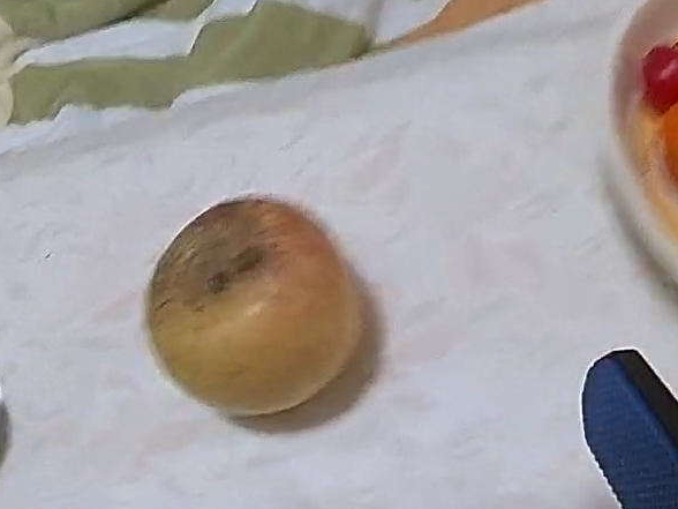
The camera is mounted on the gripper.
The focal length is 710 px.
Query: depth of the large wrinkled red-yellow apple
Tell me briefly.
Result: It's 20.8 centimetres away.
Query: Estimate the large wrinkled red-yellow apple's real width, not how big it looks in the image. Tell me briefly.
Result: Looks like 6.7 centimetres.
